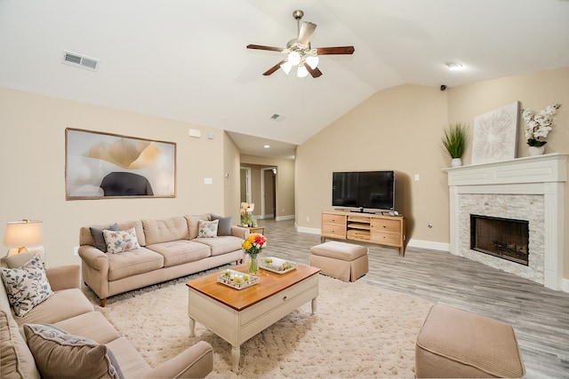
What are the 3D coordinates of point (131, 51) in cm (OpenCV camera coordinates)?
(-197, -178, 328)

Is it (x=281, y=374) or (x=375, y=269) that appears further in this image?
(x=375, y=269)

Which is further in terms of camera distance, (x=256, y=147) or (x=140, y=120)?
(x=256, y=147)

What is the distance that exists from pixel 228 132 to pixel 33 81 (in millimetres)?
3218

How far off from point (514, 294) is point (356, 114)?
4.63 metres

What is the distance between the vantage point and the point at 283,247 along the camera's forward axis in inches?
217

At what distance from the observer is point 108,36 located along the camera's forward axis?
302 cm

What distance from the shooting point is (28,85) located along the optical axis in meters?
3.29

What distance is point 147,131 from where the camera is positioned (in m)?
4.45

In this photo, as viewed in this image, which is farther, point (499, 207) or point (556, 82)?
point (499, 207)

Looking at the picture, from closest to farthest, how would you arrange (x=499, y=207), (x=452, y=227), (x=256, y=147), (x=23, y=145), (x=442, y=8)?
(x=442, y=8) < (x=23, y=145) < (x=499, y=207) < (x=452, y=227) < (x=256, y=147)

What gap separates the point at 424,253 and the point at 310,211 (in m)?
3.05

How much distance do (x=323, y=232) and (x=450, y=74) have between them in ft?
12.9

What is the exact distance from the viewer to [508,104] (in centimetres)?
395

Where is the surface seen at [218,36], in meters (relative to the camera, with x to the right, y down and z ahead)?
(-0.89, -2.05, 3.43)

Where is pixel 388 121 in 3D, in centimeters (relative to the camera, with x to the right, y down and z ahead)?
(238, -156, 585)

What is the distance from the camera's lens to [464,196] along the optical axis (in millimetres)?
4715

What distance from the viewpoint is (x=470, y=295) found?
3.03m

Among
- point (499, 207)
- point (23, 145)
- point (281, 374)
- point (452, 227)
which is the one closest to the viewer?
point (281, 374)

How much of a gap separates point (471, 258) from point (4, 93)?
7334 millimetres

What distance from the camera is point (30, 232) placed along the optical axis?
2.54 m

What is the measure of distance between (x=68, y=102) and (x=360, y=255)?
15.4ft

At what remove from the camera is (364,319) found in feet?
8.11
